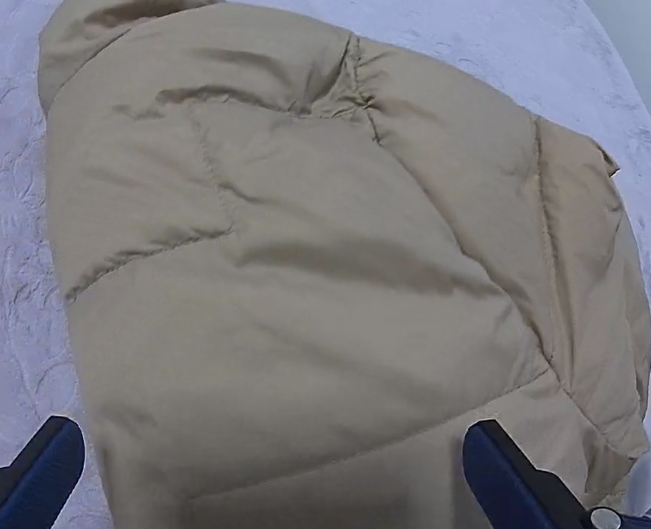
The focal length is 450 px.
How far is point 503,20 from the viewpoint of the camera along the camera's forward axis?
1.417 ft

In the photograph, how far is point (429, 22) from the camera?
379 millimetres

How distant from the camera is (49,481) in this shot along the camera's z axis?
78mm

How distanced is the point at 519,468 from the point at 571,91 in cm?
47.9

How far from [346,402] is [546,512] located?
2.40 inches

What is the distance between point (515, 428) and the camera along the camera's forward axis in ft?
0.440

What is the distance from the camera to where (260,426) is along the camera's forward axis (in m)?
0.110

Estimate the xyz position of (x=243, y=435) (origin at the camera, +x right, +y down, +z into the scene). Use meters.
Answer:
(-0.020, 0.044, 0.109)

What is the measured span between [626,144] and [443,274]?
46.3cm

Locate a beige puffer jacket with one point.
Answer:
(304,228)

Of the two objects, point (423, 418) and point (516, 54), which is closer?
point (423, 418)

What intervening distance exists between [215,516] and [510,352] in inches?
4.11

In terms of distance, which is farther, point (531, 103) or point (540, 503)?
point (531, 103)

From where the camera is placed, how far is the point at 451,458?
12.2 centimetres

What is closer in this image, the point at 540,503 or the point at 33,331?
the point at 540,503

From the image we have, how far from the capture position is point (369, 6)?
0.356 metres

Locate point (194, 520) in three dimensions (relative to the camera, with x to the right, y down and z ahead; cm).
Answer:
(-3.3, 6.7, 10.3)

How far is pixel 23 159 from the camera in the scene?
0.217 meters
